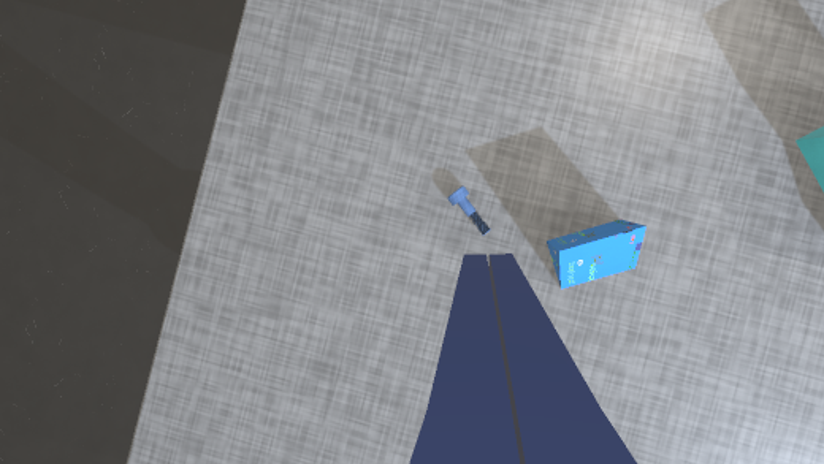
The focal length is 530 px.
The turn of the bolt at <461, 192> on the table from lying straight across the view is 52 deg.
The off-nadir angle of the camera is 9 deg.
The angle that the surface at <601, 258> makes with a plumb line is 32 deg.
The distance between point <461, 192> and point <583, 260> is 3 inches.
